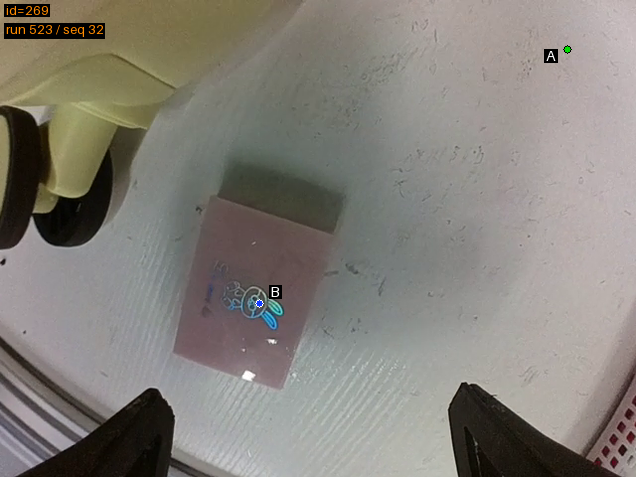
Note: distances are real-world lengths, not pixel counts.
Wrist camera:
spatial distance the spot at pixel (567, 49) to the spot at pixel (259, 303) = 202 mm.
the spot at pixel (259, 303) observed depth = 135 mm.
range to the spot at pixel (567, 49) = 125 mm.
